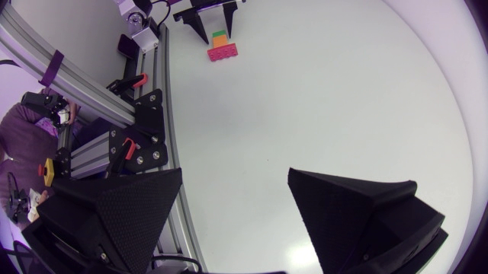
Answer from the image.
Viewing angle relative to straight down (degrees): 19°
